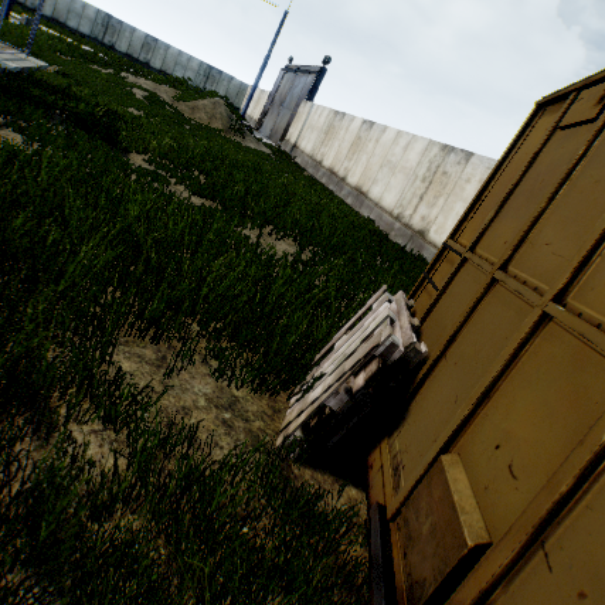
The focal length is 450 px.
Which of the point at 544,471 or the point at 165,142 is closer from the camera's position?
the point at 544,471

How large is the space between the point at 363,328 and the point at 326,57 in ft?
99.1

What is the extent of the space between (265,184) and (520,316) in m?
9.84

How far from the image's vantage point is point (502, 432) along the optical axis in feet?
7.37

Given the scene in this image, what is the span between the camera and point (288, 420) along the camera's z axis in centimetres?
397

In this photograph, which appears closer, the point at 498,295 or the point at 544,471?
the point at 544,471

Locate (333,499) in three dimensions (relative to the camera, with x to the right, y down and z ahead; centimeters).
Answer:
(23, 145, 363)

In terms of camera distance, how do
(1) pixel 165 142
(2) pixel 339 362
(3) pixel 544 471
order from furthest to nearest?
(1) pixel 165 142, (2) pixel 339 362, (3) pixel 544 471

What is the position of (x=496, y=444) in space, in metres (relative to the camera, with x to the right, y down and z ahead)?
(0.91, 0.64, 2.24)

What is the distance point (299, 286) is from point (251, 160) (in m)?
11.6

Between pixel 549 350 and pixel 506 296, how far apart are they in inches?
30.3

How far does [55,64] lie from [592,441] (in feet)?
68.7

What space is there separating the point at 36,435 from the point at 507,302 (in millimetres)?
3017

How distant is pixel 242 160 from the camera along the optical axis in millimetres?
15797

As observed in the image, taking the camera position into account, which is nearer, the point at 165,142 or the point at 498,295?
the point at 498,295

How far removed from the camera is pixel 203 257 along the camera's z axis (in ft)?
19.8

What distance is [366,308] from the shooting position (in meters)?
4.53

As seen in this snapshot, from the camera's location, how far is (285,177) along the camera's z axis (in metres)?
16.1

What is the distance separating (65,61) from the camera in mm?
17158

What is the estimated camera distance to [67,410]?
113 inches

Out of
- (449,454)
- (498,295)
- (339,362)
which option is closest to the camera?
(449,454)

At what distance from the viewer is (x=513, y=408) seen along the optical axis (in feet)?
7.41

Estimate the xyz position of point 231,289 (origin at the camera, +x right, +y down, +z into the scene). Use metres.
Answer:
(-0.79, -0.17, 5.01)
